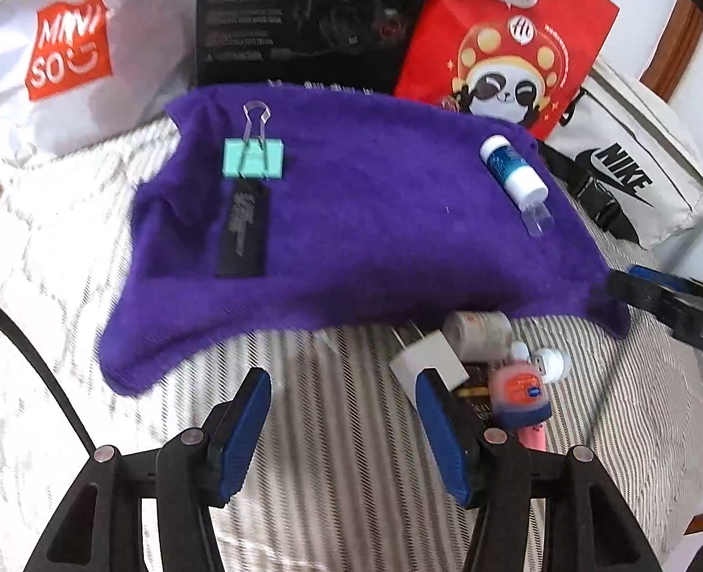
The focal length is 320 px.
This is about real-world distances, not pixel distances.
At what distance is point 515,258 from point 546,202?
0.320 ft

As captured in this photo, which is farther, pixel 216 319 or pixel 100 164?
pixel 100 164

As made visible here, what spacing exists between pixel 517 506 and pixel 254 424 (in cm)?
8.0

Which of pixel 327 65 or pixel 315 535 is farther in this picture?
pixel 327 65

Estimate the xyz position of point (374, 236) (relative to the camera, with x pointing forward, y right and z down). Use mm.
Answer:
(202, 15, -32)

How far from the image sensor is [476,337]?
0.153m

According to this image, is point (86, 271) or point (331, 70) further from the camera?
point (331, 70)

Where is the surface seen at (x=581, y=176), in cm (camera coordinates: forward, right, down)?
(31.2, 30.0, -14.4)

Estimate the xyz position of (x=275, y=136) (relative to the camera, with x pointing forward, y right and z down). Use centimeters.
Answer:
(23.9, -6.3, -12.7)

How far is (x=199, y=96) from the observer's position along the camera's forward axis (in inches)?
7.95

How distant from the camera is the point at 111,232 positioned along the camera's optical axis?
0.168m

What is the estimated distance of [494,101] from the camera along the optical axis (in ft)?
0.941

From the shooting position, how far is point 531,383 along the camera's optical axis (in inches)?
5.65

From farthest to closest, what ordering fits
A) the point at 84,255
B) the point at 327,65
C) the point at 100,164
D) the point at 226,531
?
the point at 327,65 → the point at 100,164 → the point at 84,255 → the point at 226,531

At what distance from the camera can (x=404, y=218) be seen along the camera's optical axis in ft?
0.712

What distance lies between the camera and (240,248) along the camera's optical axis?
0.530 ft

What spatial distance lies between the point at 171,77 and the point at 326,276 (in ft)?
0.845

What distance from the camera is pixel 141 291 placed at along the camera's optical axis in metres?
0.115

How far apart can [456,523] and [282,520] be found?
0.088 m

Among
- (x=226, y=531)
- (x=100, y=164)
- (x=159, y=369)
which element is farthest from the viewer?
(x=100, y=164)

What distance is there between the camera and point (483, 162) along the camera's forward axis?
11.36 inches

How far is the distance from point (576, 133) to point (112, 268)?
52.6 cm

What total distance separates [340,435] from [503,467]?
94 mm
